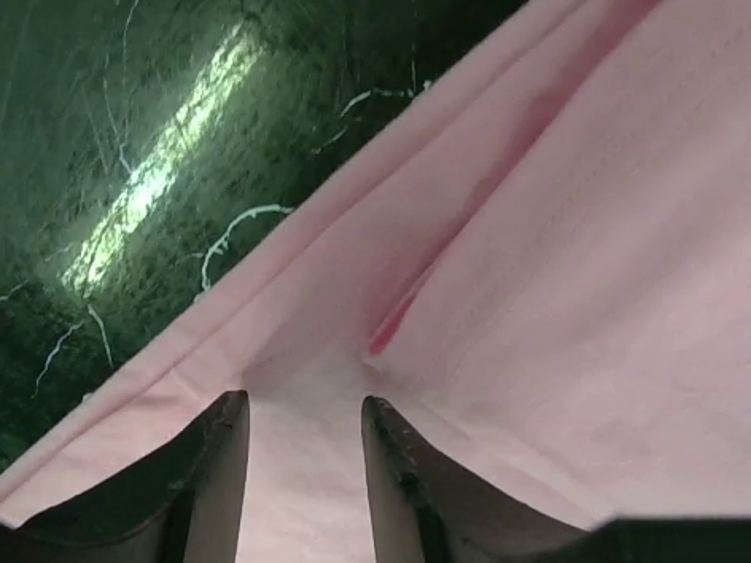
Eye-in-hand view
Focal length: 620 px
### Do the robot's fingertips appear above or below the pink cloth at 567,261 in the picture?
below

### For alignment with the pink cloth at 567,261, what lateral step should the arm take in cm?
right by 5.9

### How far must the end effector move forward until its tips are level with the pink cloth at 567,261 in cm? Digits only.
2.1

